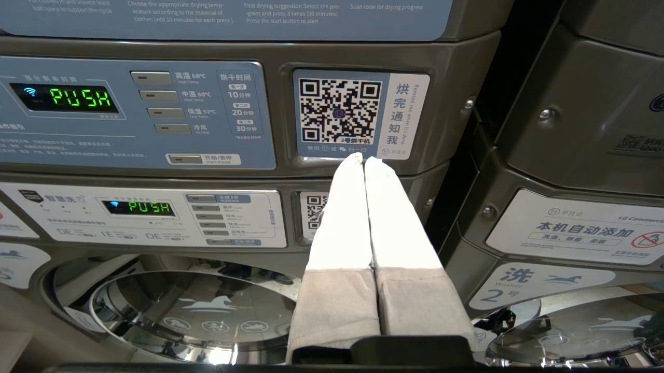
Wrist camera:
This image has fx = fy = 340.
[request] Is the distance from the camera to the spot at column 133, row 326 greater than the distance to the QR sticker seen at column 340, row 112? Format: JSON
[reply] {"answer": true}
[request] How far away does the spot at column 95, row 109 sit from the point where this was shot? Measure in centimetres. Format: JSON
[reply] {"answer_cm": 25.9}
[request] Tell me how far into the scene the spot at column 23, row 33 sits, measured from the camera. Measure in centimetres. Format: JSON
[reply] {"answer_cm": 21.9}
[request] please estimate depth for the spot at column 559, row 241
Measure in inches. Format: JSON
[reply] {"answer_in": 15.2}
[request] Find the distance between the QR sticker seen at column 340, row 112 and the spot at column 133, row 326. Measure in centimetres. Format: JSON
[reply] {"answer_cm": 66.2}
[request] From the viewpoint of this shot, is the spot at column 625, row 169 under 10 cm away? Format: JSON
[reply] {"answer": false}
